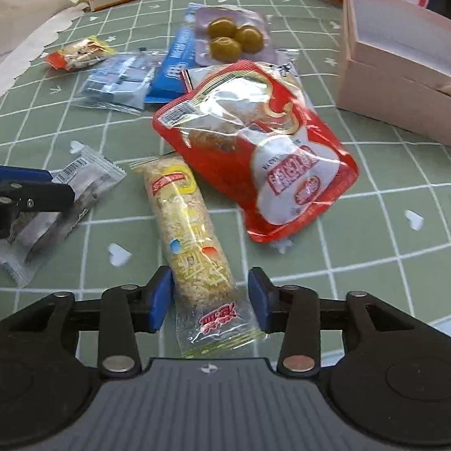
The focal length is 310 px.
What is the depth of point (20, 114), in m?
0.269
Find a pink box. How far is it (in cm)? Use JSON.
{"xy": [413, 70], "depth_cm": 18.1}
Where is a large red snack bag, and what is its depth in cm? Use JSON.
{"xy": [242, 131], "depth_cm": 17.7}
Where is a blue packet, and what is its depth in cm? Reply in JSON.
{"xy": [167, 86], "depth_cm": 24.5}
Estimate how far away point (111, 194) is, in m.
0.205
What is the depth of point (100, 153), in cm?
22.7
